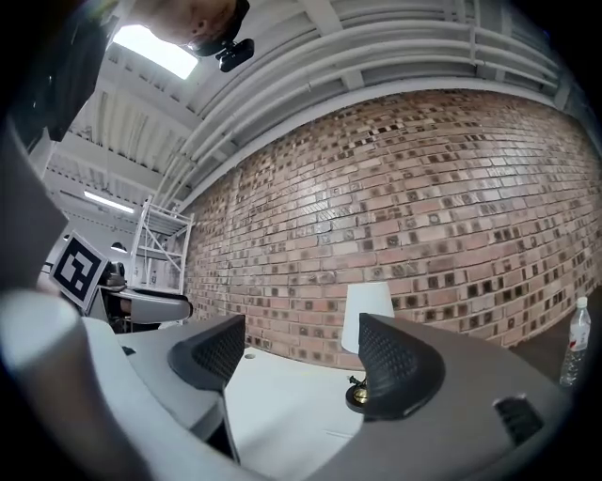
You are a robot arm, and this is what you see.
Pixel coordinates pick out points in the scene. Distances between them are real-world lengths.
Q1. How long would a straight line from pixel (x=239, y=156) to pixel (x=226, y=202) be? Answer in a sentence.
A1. From pixel (x=239, y=156) to pixel (x=226, y=202) it is 0.62 meters.

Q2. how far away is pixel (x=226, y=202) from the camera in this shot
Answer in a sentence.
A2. As far as I can tell, pixel (x=226, y=202) is 1.26 meters from the camera.

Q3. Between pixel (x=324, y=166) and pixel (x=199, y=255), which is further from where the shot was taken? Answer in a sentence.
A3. As for pixel (x=199, y=255) and pixel (x=324, y=166), the farther away is pixel (x=199, y=255).

